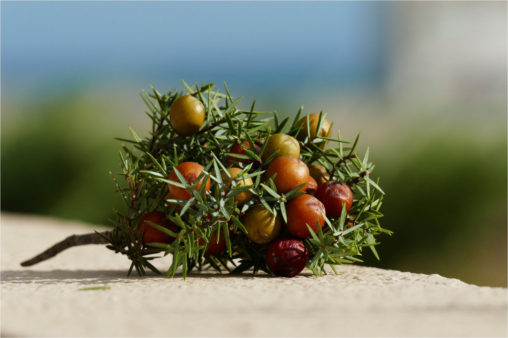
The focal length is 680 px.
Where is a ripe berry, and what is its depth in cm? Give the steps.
Pixel: (304, 215)
Opposite edges: (296, 235), (312, 196)
Size in pixels = √((312 - 296)² + (235 - 196)²) = 42 px
Real size ≈ 1.3 cm
Depth = focal length × real size / size in pixels = 680 × 1.3 / 42 = 21.0 cm
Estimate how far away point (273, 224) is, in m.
0.218
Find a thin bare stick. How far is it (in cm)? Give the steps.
Pixel: (67, 245)
Opposite edges: (21, 263), (109, 231)
Size in pixels = √((109 - 21)² + (263 - 231)²) = 94 px
Real size ≈ 3.6 cm
Depth = focal length × real size / size in pixels = 680 × 3.6 / 94 = 26.0 cm
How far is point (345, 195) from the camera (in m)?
0.225
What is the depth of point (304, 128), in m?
0.242
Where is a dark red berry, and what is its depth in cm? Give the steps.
Pixel: (287, 256)
Opposite edges: (267, 264), (306, 247)
Size in pixels = √((306 - 267)² + (264 - 247)²) = 43 px
Real size ≈ 1.4 cm
Depth = focal length × real size / size in pixels = 680 × 1.4 / 43 = 22.1 cm
